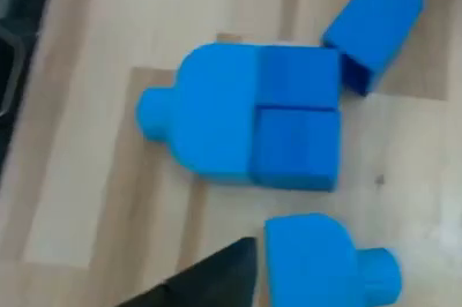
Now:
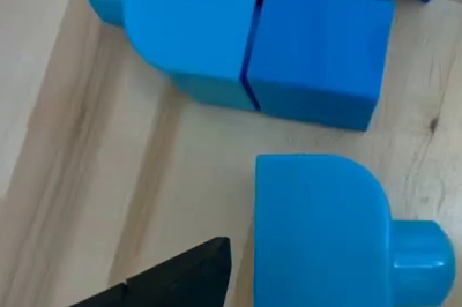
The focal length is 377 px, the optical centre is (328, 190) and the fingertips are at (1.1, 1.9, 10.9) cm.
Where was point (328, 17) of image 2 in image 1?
[300, 127]
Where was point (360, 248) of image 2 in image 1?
[336, 270]
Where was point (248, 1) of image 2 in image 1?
[249, 121]
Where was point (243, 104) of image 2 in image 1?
[247, 182]
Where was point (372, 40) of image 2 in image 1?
[329, 139]
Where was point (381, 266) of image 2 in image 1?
[353, 281]
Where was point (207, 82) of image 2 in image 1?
[225, 174]
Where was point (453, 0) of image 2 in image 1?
[383, 94]
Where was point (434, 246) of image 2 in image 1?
[386, 264]
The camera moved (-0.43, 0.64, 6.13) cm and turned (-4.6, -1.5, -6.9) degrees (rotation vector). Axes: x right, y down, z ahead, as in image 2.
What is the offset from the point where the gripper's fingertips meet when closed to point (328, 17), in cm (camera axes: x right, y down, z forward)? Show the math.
Match in image 1: (300, 127)
Lens distortion: small
With the camera's turn undone = (300, 127) rotated by (4.6, 1.5, 6.9) degrees = (319, 93)
Parallax in y = 93 - 17 = 76 px
Pixels from centre = 93 - 190 = -97 px
Depth = (focal length * move down - pixels from centre * move ahead) / parallax = (377 * 0.64 - (-97) * 6.13) / 76 = (241.28 - (-594.61)) / 76 = 835.89 / 76 = 11.0 cm
Right of the camera = (x - centre x) * depth / focal length = (328 - 328) * 11.0 / 377 = 0.0 cm
Down from the camera = (y - centre y) * depth / focal length = (17 - 190) * 11.0 / 377 = -5.0 cm
From the fingertips = (right, down, depth) - fingertips = (0.0, -5.0, 11.0) - (1.1, 1.9, 10.9) = (-1.1, -6.9, 0.1) cm
Between the fingers? no
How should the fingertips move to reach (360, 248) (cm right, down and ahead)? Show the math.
Match in image 1: (336, 270)
Lens distortion: small
With the camera's turn undone = (336, 270) rotated by (4.6, 1.5, 6.9) degrees = (338, 240)
Parallax in x = 338 - 360 = -22 px
Pixels from centre = 338 - 328 = 10 px
Depth = (focal length * move right - pixels from centre * move ahead) / parallax = (377 * (-0.43) - 10 * 6.13) / (-22) = (-162.11 - 61.3) / (-22) = -223.41 / (-22) = 10.2 cm
Right of the camera = (x - centre x) * depth / focal length = (360 - 328) * 10.2 / 377 = 0.9 cm
Down from the camera = (y - centre y) * depth / focal length = (248 - 190) * 10.2 / 377 = 1.6 cm
From the fingertips = (right, down, depth) - fingertips = (0.9, 1.6, 10.2) - (1.1, 1.9, 10.9) = (-0.2, -0.3, -0.7) cm
Between the fingers? yes
